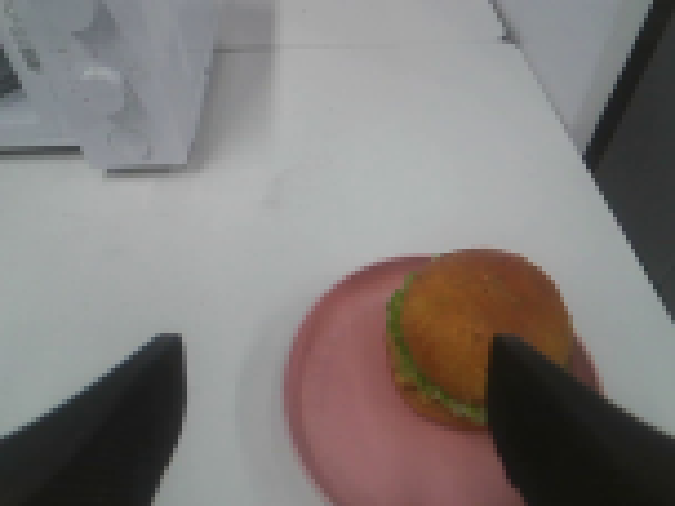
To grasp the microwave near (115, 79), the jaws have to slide left.
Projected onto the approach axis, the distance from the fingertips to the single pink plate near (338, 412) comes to 19.0 cm.
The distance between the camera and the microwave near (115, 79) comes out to 43.3 cm.
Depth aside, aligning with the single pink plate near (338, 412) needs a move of 0.5 cm to the right and 17.0 cm down.
